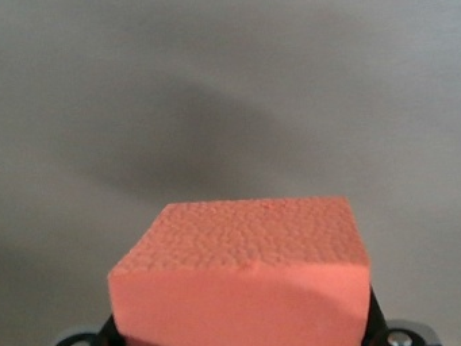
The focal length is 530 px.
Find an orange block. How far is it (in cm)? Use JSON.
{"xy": [241, 296], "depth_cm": 11.9}
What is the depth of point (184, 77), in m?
0.318
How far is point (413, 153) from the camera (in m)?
0.309
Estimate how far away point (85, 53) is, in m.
0.323
